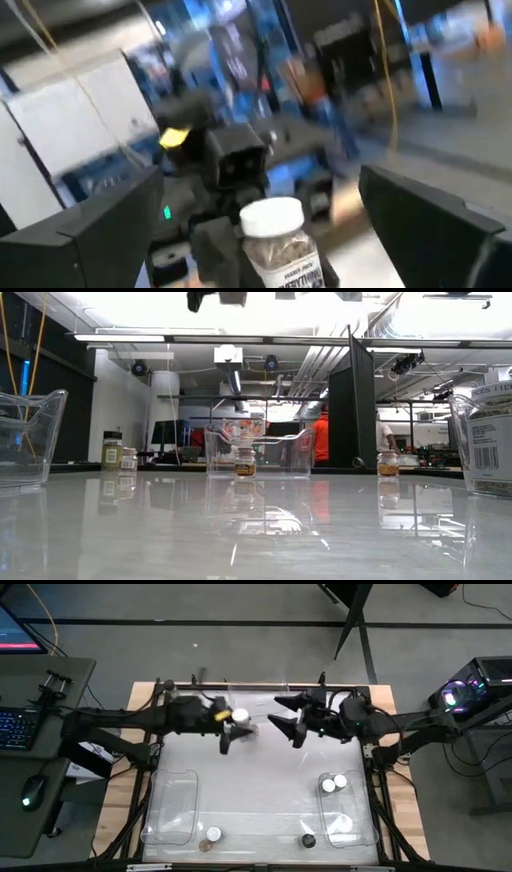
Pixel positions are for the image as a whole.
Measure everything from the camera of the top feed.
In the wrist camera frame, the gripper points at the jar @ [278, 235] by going down.
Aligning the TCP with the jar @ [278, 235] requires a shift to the right.
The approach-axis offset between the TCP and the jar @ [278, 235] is 5.5 cm.
